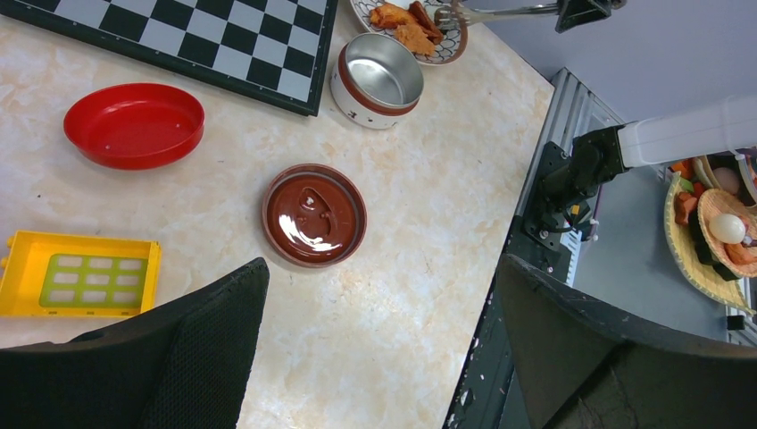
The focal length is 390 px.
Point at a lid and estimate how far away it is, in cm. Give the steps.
Location: (313, 207)
Opposite edges: (262, 215), (364, 215)
Apparent span = 364 − 262 = 102 px
Physical span ≈ 11.3 cm
Distance = focal length × physical span / apparent span = 390 × 11.3 / 102 = 43.2 cm
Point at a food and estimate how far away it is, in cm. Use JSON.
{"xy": [419, 35], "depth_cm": 55.5}
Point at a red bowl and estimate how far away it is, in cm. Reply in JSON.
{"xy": [132, 125], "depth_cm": 37.2}
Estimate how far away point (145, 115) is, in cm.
38.1
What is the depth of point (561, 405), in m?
0.096
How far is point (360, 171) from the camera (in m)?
0.484
